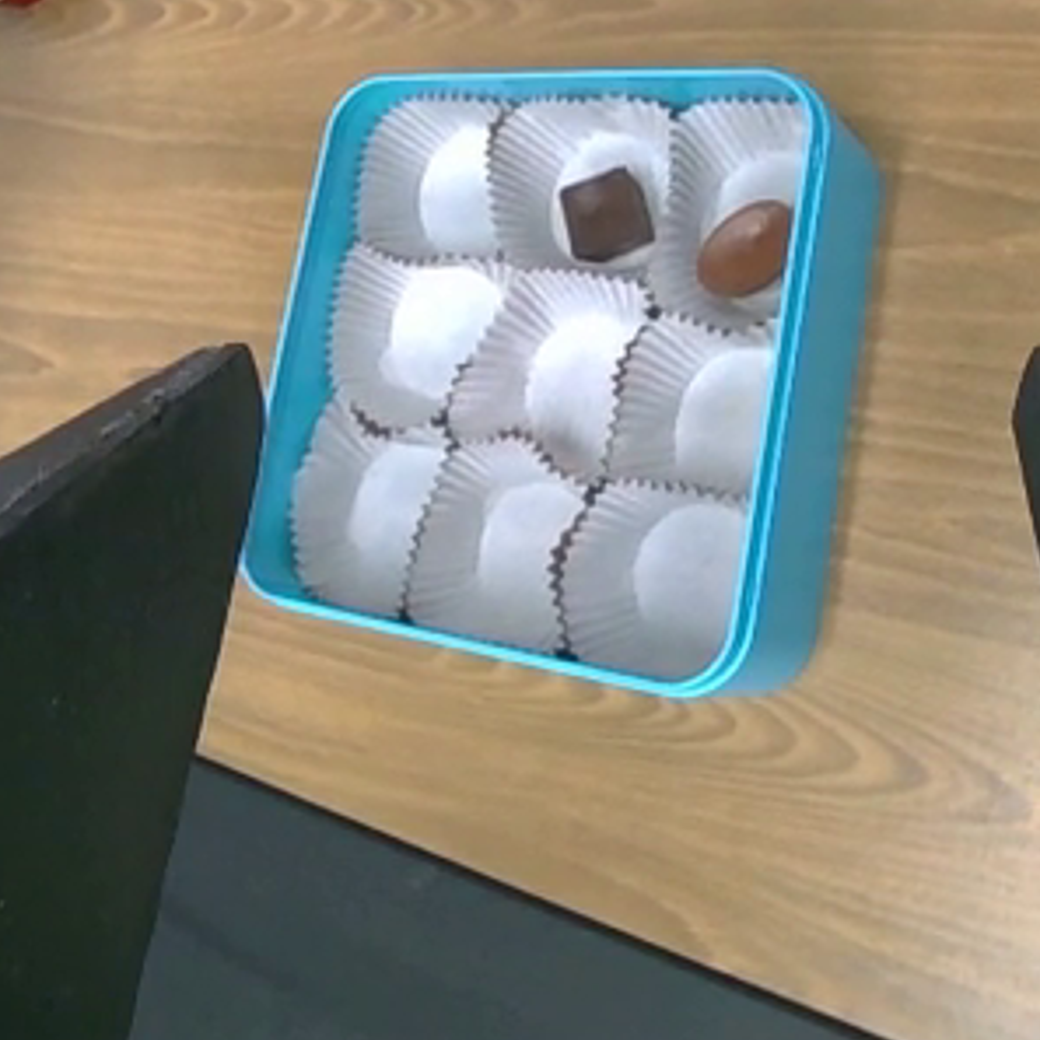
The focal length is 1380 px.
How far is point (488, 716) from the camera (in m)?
0.467
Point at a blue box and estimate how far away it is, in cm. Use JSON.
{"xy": [817, 386], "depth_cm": 41.1}
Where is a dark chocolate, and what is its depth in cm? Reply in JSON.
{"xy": [607, 211], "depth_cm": 47.1}
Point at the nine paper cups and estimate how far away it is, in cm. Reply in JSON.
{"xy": [435, 173], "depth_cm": 51.2}
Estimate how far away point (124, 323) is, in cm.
59.1
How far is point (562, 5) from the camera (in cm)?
52.2
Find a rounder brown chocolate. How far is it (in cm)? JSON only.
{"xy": [747, 246], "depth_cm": 43.9}
